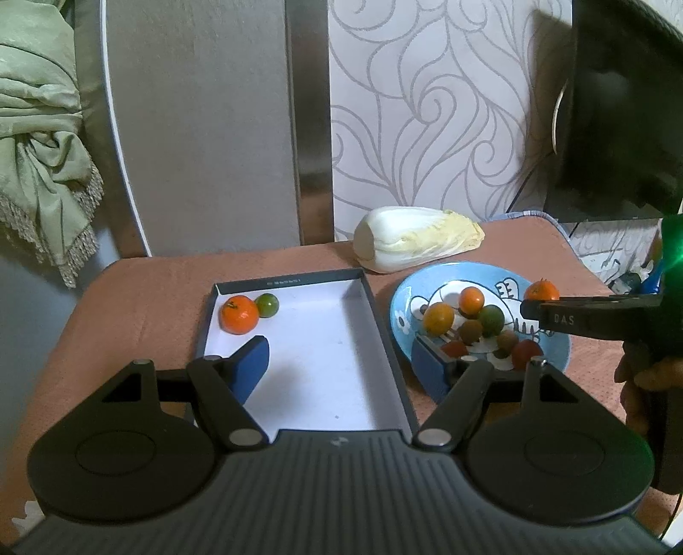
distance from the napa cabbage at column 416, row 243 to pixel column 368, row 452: 34.5 centimetres.
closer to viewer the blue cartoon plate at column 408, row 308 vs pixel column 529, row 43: The blue cartoon plate at column 408, row 308.
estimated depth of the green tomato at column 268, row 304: 33.8 centimetres.
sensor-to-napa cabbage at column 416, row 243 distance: 38.4 centimetres.
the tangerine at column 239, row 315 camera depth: 31.1 centimetres.
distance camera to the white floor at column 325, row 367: 29.2 centimetres.
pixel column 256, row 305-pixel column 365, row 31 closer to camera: Pixel column 256, row 305.
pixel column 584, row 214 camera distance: 58.5 centimetres.
